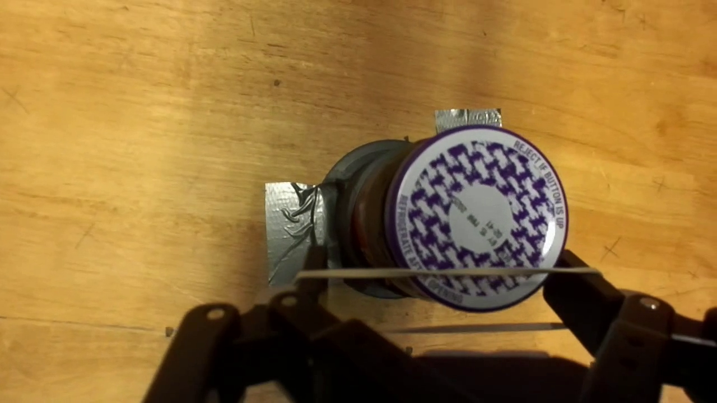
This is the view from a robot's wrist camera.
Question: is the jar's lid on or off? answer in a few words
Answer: on, the jar looks shut

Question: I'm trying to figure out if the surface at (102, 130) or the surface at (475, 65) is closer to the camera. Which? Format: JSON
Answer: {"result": "surface at (102, 130)"}

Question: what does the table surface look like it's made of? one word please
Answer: wood

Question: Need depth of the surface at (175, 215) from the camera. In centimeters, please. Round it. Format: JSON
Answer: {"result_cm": 25}

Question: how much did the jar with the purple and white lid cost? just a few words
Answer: can't tell from the photo

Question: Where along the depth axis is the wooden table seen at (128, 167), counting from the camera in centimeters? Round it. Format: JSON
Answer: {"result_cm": 25}

